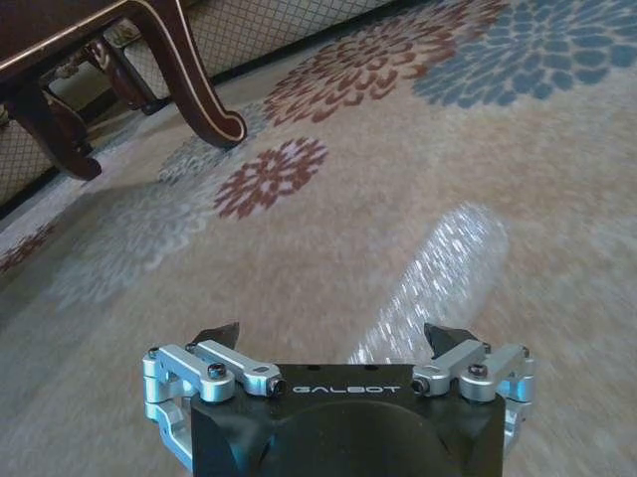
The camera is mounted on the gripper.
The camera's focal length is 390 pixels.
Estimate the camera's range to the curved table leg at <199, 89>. 77.2 cm
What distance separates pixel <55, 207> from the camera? 111.5 cm
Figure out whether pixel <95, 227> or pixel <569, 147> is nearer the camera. pixel <569, 147>
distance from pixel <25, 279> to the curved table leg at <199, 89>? 52.1 cm
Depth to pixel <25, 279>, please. 78.2 cm
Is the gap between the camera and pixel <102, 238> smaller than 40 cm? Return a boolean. false
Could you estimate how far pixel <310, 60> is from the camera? 107.0 cm
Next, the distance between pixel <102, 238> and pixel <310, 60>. 71.1 cm
